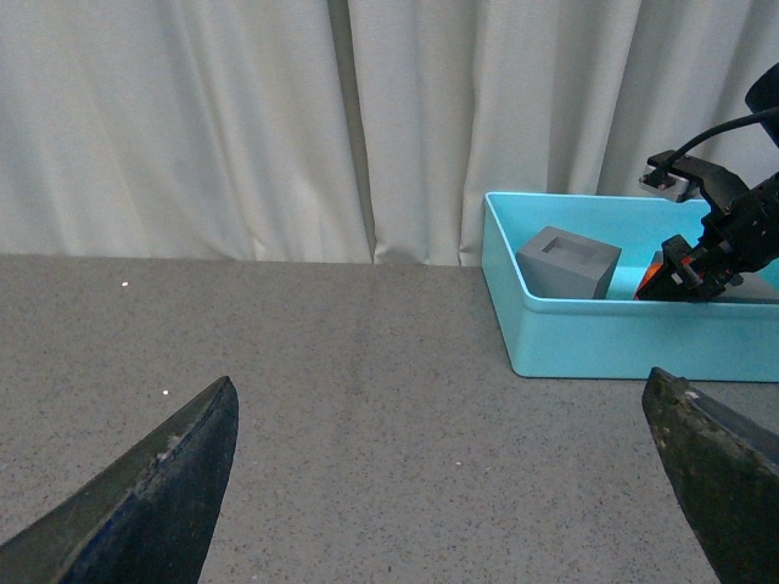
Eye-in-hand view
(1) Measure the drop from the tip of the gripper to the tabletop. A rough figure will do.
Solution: The drop is 265 millimeters.
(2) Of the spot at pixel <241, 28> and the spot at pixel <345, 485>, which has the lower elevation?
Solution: The spot at pixel <345, 485> is lower.
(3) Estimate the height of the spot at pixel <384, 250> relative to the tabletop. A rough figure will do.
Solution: Its height is 26 millimeters.
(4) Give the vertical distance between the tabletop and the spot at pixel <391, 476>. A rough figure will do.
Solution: It's 0 millimeters up.
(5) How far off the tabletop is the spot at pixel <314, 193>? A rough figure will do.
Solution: Its height is 98 millimeters.
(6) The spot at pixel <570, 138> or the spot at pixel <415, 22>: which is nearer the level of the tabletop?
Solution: The spot at pixel <570, 138> is lower.
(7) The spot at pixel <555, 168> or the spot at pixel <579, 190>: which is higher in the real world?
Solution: The spot at pixel <555, 168> is higher.
